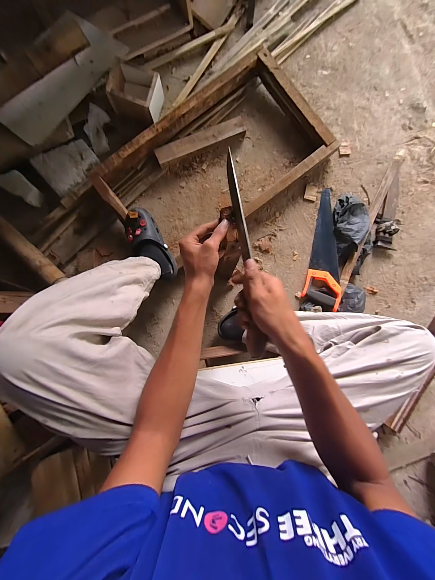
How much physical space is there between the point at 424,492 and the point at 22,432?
3.756 feet

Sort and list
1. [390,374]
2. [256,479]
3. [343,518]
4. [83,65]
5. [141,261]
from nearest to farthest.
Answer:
[343,518] → [256,479] → [390,374] → [141,261] → [83,65]

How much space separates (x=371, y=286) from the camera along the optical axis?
2.571 feet

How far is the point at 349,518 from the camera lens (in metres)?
0.236

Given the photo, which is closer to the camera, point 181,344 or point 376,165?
point 181,344

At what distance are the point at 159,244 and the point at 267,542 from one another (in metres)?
0.656

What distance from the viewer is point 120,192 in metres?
0.838

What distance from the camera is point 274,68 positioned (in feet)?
2.577

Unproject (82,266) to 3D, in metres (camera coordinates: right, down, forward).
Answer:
(-0.488, -0.086, 0.805)

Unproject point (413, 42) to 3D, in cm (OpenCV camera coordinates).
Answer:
(77.4, -97.5, 88.0)

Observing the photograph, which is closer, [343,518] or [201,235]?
[343,518]

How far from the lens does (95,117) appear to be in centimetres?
85.6

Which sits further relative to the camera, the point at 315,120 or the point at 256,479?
the point at 315,120

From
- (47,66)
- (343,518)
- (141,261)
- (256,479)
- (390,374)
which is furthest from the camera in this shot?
(47,66)

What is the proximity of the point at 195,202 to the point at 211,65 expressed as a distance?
560 mm

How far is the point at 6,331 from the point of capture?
0.989 feet

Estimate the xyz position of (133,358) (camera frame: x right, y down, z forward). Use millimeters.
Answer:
(-149, 122, 394)

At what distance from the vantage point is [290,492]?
0.268m

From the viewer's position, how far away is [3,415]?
1.355ft

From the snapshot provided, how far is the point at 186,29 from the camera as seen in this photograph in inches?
34.20

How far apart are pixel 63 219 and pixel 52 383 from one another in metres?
0.766

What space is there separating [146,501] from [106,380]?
168mm

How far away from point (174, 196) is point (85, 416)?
75.5 cm
